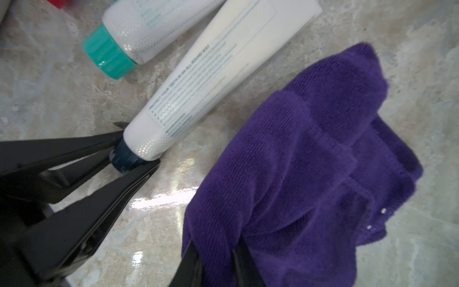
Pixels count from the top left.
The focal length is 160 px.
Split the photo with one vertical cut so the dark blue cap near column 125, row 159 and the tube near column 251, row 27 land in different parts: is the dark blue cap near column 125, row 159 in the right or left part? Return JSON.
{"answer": "left"}
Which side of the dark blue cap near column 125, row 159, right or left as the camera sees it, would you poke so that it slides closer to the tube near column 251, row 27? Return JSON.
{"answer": "left"}
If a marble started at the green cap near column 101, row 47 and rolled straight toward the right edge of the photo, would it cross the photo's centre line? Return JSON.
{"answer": "yes"}
